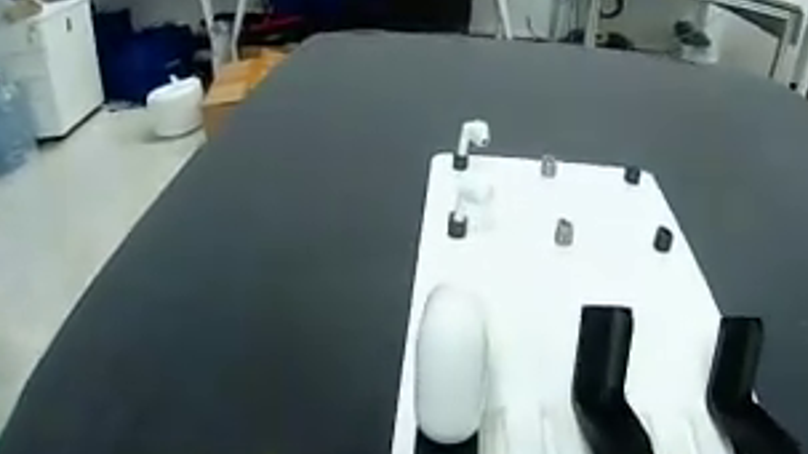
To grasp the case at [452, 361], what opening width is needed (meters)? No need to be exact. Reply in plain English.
The case at [452, 361] measures 0.02 meters across.
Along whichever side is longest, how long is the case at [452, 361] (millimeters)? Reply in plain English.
The actual length of the case at [452, 361] is close to 52 millimeters.
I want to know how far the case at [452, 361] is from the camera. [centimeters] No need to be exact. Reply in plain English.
The case at [452, 361] sits 17 centimeters from the camera.
